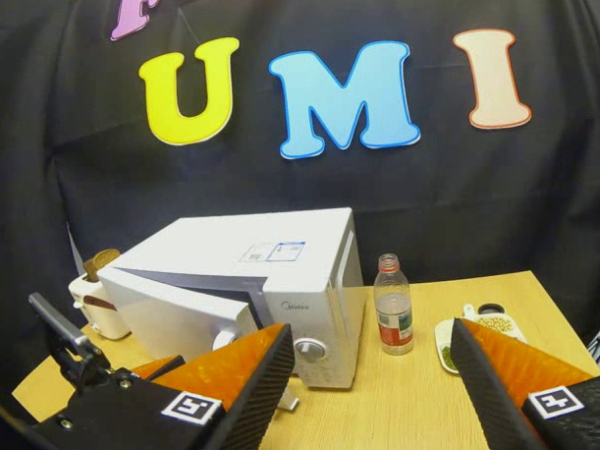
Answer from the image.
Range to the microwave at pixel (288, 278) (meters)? 0.383 meters
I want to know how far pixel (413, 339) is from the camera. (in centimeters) 49.5 centimeters
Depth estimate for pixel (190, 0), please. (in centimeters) 66.6 centimeters
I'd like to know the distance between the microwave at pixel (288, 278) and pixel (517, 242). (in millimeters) 622 millimeters
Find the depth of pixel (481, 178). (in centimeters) 63.9 centimeters
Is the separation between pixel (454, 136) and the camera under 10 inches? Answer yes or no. no
